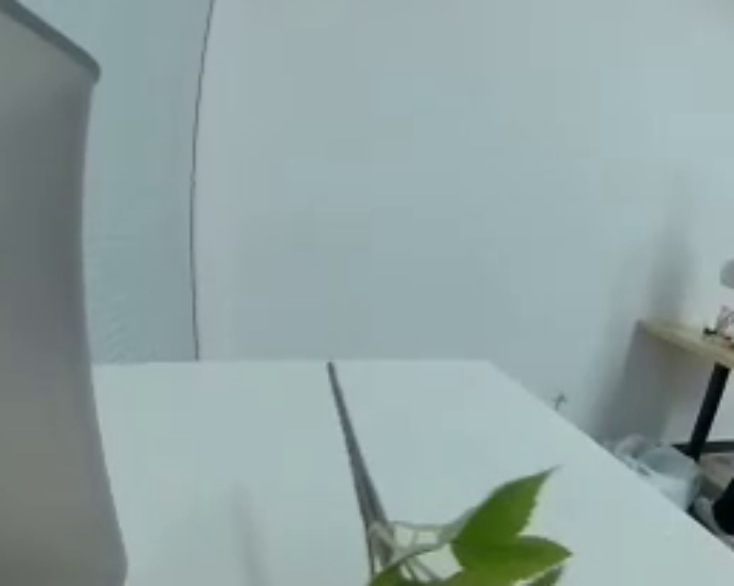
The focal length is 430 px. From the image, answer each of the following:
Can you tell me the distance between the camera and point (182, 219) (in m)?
1.09

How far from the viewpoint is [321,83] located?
4.279 feet

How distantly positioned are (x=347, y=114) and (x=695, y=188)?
4.539ft

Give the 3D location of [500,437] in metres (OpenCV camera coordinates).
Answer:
(0.130, 0.140, 0.391)

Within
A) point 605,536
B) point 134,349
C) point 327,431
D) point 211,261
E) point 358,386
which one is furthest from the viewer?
point 211,261

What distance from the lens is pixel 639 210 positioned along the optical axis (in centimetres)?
147.3

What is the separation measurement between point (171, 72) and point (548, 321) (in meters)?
1.34

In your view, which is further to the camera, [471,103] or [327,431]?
[471,103]

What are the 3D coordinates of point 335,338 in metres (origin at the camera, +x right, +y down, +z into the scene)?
(-0.101, 0.142, 1.390)

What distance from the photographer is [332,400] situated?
0.46m

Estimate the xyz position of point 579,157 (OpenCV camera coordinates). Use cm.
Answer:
(72.0, -51.8, 143.1)

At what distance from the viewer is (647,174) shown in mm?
1465

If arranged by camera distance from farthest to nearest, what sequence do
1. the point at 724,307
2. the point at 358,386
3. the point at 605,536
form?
the point at 724,307 → the point at 358,386 → the point at 605,536

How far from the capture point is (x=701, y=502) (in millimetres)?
1137

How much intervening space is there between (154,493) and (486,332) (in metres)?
1.30

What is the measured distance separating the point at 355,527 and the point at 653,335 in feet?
5.72

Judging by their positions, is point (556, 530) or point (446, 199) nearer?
point (556, 530)

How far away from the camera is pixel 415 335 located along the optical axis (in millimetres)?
1426

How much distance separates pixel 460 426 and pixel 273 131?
44.38 inches

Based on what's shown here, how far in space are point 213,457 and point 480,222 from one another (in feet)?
4.06

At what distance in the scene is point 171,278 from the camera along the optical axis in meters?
1.03

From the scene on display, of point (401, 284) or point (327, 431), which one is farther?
point (401, 284)

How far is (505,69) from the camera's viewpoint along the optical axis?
1.37 meters
